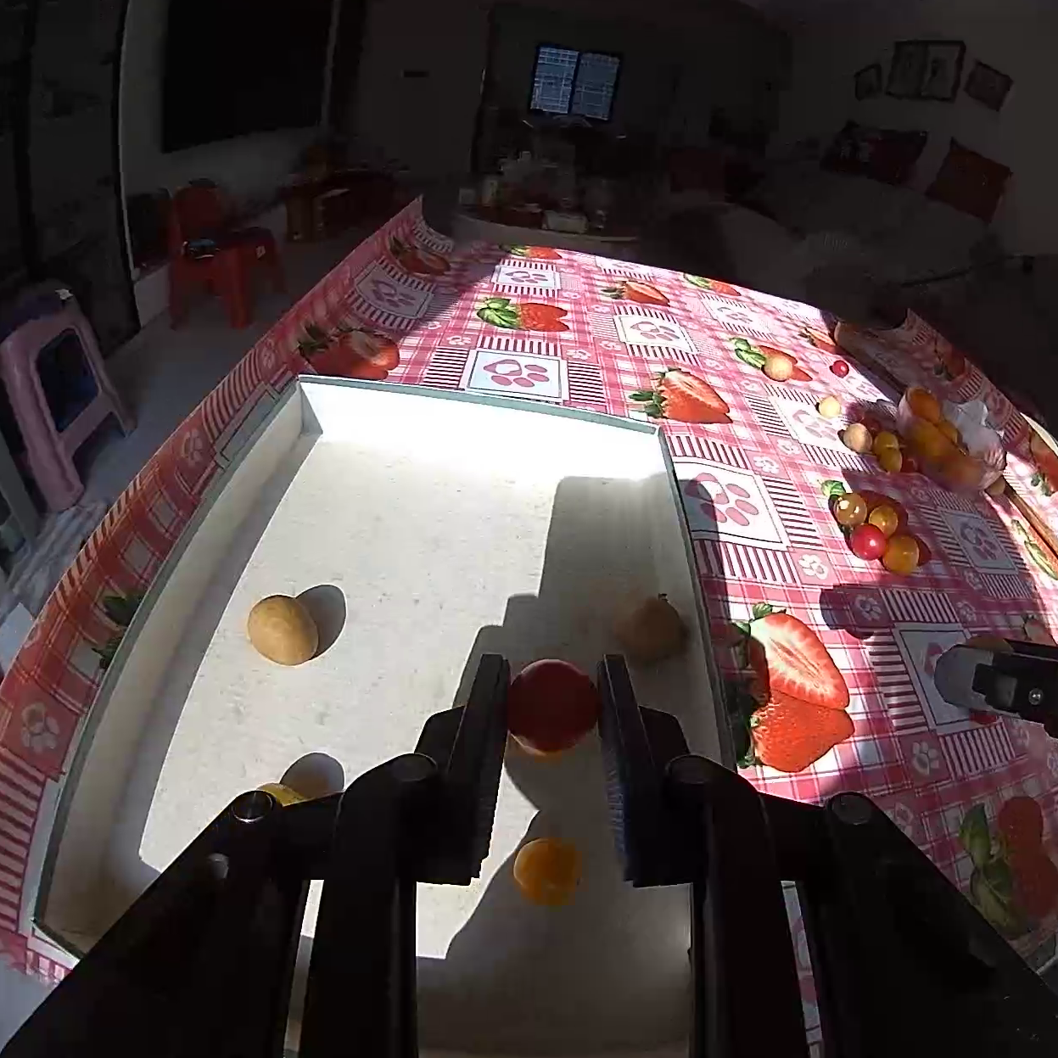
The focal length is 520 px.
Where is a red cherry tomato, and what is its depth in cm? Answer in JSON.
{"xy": [550, 699], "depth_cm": 11.1}
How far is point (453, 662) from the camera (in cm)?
19.1
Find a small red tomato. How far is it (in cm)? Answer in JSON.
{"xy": [866, 542], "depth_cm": 27.0}
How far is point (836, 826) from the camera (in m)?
0.060
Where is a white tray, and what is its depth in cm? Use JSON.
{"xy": [470, 527], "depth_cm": 24.4}
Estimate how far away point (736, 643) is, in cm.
22.2
